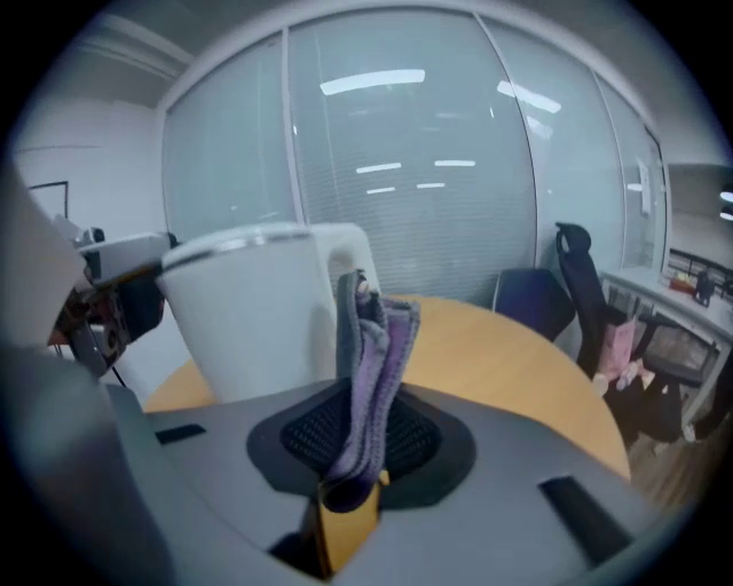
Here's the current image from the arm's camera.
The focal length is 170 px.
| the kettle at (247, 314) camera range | 9.2 cm. |
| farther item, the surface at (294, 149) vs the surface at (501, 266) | The surface at (501, 266). |
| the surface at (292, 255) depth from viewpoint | 11.1 cm. |
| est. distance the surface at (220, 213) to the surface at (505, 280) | 142.1 cm. |
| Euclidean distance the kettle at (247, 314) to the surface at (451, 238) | 75.3 cm. |
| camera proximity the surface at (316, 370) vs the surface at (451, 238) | The surface at (316, 370). |
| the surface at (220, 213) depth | 70.0 cm. |
